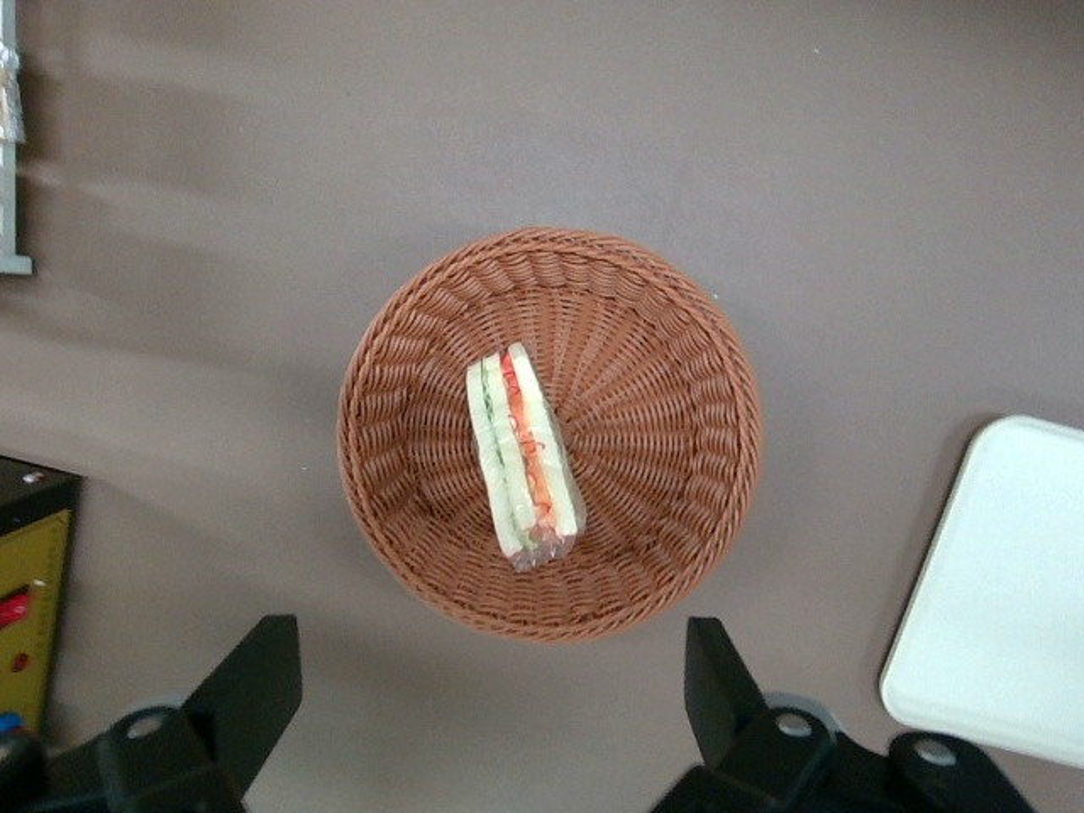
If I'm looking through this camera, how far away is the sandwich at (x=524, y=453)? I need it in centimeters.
41.6 cm
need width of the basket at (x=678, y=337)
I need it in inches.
11.5 in
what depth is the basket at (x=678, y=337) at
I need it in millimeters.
470 mm
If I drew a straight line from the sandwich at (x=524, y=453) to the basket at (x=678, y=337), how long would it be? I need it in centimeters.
14.4 cm
